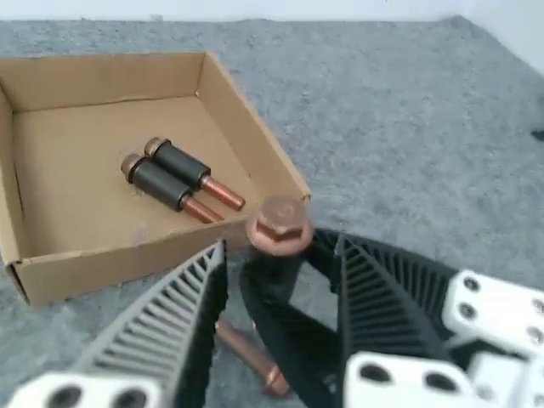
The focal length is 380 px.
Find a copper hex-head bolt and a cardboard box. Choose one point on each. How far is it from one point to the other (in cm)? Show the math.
Copper hex-head bolt: pixel (168, 156), depth: about 30.4 cm
Cardboard box: pixel (80, 231), depth: about 27.1 cm
Gap in the image plane: about 7.8 cm
Depth gap = 30.4 - 27.1 = 3.3 cm
Total distance = sqrt(gap in the image plane^2 + depth gap^2) = sqrt(7.8^2 + 3.3^2) = 8.5 cm
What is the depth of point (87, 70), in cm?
33.0
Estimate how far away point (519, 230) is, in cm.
37.6
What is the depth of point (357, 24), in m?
0.622
